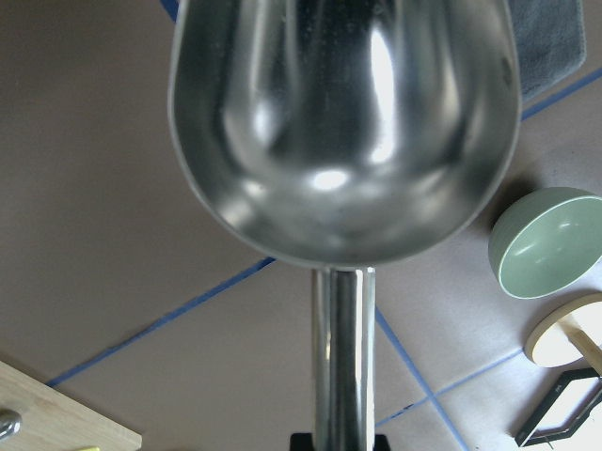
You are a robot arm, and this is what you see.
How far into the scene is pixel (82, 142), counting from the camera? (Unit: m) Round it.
~0.33 m

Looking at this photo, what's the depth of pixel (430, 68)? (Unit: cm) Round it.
~13 cm

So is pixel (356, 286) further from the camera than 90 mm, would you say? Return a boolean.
True

